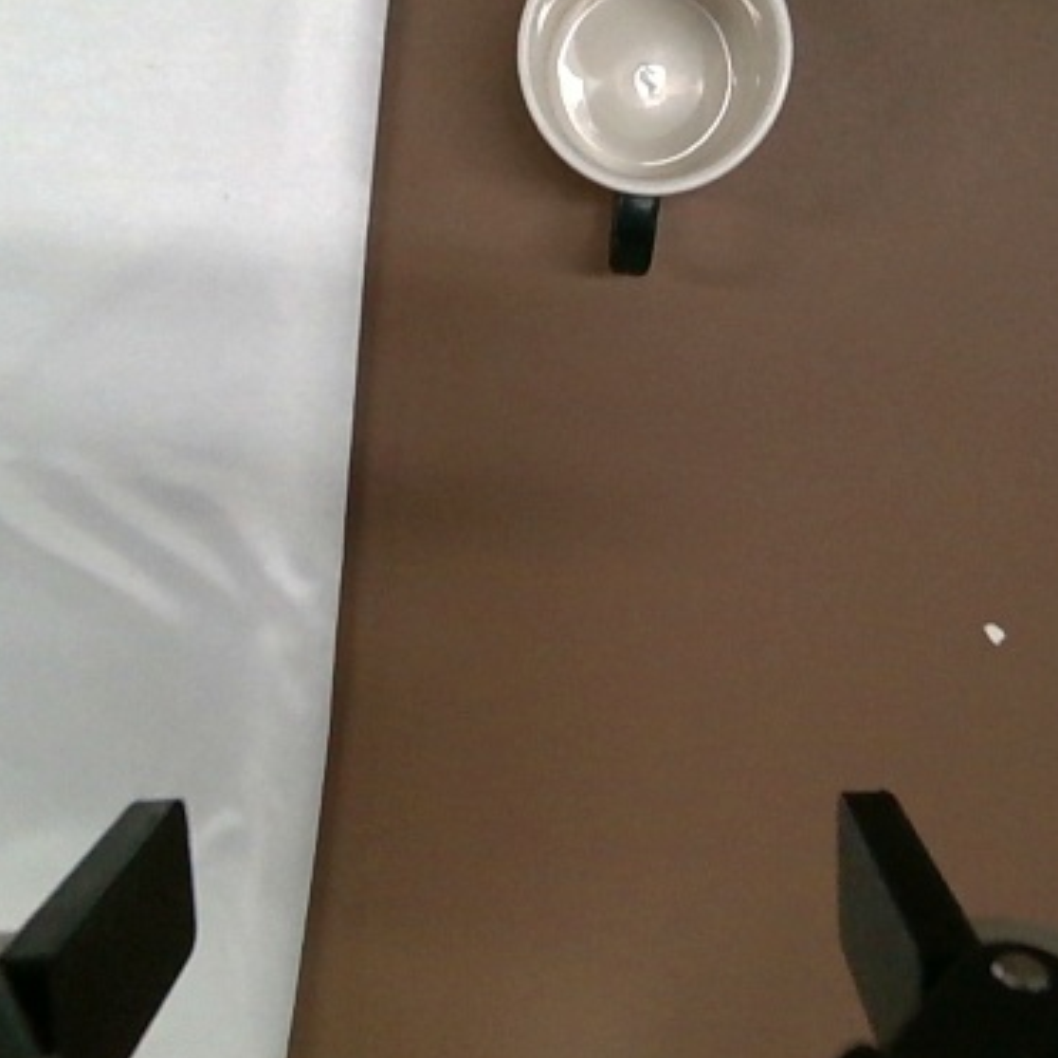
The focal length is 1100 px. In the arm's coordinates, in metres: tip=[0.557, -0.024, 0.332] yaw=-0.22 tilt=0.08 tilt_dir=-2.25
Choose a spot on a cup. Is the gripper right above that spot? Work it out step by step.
Cup: at (655, 24)
Spot straight below the gripper: (584, 404)
Error right in the image ≈ 0.031 m
Error up in the image ≈ 0.161 m
Image right, in the arm's axes = (cos(yaw), sin(yaw)) = (cos(-0.22), sin(-0.22)) = (0.976, -0.218)
Image up, in the arm's axes = (-sin(yaw), cos(yaw)) = (0.218, 0.976)
Move = error right · image right + error up · image up = 0.031 · (0.976, -0.218) + 0.161 · (0.218, 0.976) = (0.065, 0.150) m
New position = tip + move = (0.557, -0.024) + (0.065, 0.150) = (0.622, 0.126) m
Length of the move = √(0.065² + 0.150²) = 0.163 m
Lined up (within 0.02 m)? 0.163 ≥ 0.02, so no
